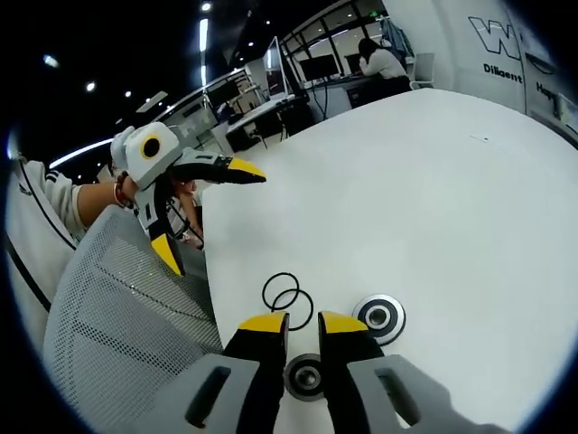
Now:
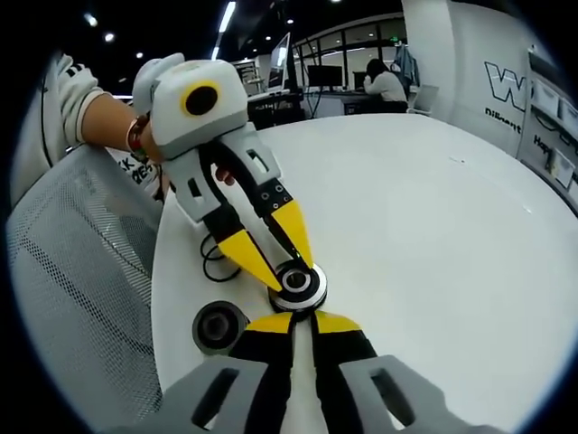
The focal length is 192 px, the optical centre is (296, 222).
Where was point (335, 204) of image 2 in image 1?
[385, 223]
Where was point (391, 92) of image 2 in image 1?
[389, 69]
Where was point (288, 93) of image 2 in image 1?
[294, 98]
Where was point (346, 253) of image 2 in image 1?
[407, 277]
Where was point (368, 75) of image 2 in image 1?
[362, 57]
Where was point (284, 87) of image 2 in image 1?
[288, 92]
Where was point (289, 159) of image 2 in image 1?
[321, 174]
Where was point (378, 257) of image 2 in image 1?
[436, 274]
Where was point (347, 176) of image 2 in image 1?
[386, 185]
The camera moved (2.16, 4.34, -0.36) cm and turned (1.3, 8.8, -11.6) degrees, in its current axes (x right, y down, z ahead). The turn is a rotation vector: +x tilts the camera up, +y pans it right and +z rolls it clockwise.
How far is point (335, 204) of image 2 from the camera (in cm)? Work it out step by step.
In image 1: (385, 223)
Lens distortion: too large to triangulate
Estimated depth ~ 22.2 cm
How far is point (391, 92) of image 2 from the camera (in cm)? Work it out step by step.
In image 1: (389, 69)
Lens distortion: too large to triangulate
Estimated depth ~ 150.3 cm
